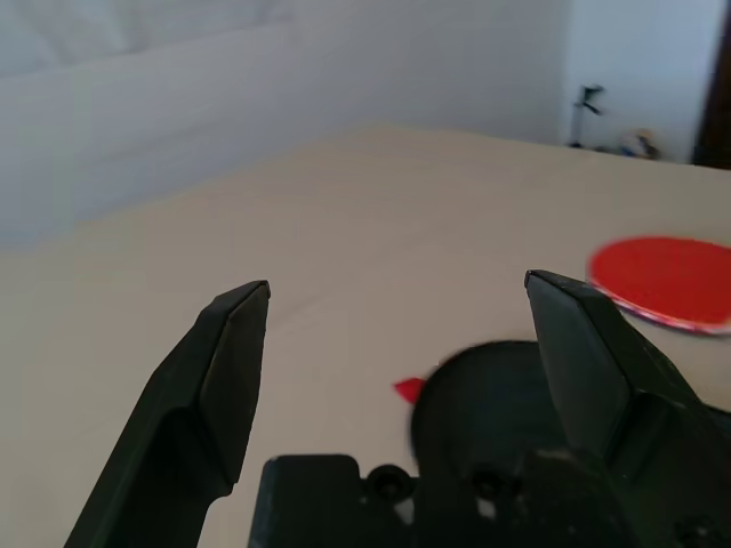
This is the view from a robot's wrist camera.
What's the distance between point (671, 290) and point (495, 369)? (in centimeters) 19.3 cm
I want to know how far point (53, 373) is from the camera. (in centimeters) 39.6 cm
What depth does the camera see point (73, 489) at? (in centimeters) 30.0 cm
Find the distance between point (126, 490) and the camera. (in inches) 2.5 in
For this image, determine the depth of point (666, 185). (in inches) 24.6 in
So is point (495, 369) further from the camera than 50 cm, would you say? no
